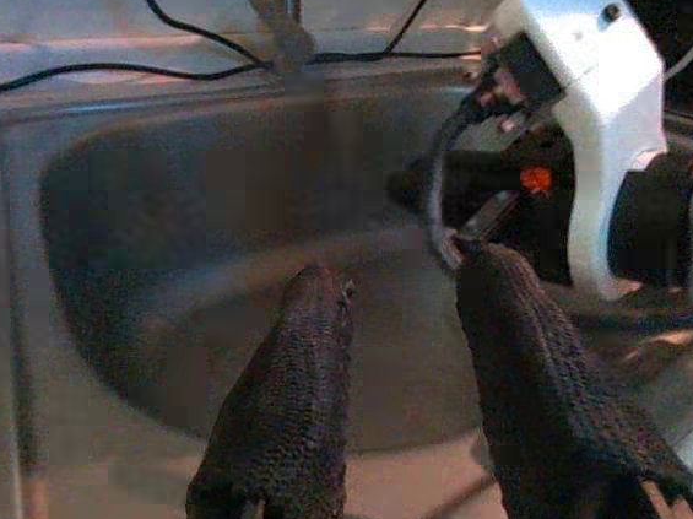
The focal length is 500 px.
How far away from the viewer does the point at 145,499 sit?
0.411 ft

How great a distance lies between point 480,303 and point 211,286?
0.393 metres

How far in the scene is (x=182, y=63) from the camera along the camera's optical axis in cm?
45.0

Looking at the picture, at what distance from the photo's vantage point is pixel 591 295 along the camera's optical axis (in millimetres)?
175

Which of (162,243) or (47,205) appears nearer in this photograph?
(47,205)

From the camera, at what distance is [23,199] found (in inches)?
10.58

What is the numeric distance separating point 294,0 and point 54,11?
19.4 centimetres

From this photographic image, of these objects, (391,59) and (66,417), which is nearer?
(66,417)

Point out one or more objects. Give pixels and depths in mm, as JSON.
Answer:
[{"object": "faucet", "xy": [283, 16], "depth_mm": 408}]

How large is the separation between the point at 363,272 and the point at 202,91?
9.00 inches

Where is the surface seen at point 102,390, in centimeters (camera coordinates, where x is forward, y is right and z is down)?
(15.7, -7.6, 4.1)

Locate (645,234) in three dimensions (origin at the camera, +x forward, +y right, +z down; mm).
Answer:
(158, 99, -8)

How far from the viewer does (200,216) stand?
43.2 cm

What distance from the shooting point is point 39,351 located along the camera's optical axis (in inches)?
6.72

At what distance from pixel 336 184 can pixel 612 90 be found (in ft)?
1.182

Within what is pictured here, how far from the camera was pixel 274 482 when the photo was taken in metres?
0.056

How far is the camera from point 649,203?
0.515 ft

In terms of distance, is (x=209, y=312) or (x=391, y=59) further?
(x=391, y=59)
